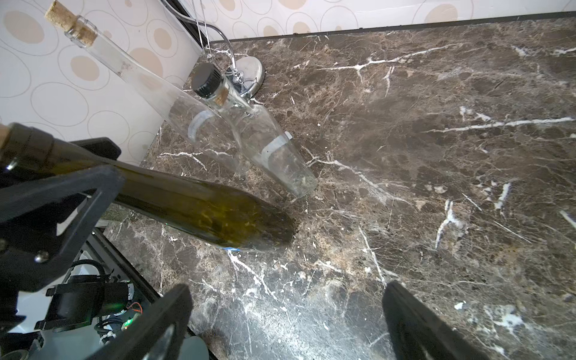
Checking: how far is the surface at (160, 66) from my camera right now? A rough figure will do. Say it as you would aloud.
Seven hundred ten millimetres

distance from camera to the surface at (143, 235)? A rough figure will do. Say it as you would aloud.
Five hundred fifty millimetres

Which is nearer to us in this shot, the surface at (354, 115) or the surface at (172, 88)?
The surface at (172, 88)

